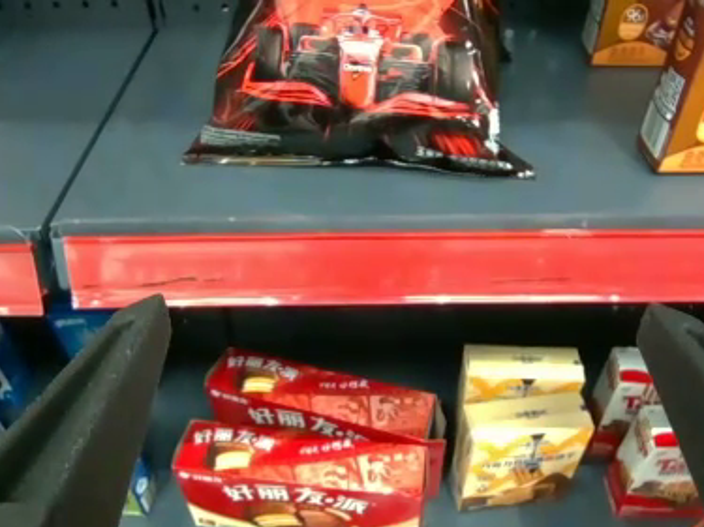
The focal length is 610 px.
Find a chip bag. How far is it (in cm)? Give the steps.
Pixel: (357, 81)
Opposite edges: (216, 75), (496, 88)
Span in pixels = √((496 - 216)² + (88 - 75)²) = 280 px
True span ≈ 16.7 cm
Depth = focal length · true span / span in pixels = 610 · 16.7 / 280 = 36.4 cm
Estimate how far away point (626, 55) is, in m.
0.490
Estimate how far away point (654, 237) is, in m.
0.369
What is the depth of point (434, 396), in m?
0.674
